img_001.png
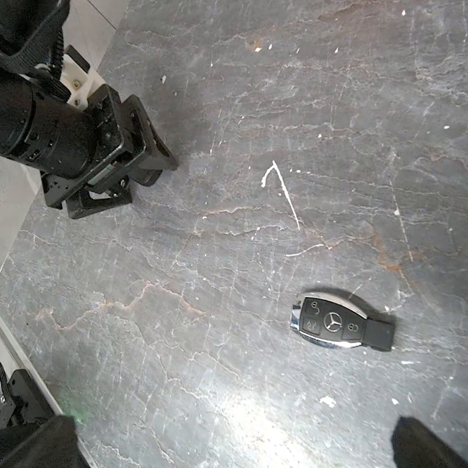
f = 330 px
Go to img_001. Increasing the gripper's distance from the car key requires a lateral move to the left.
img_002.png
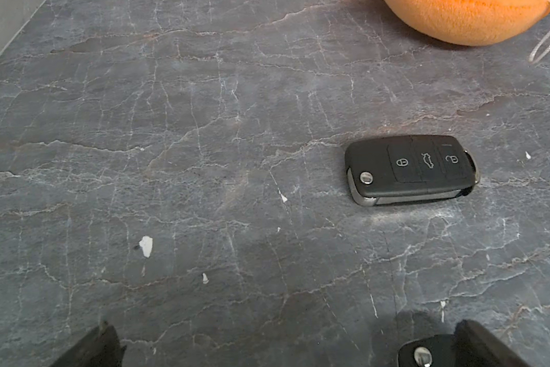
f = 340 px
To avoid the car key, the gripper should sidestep left.
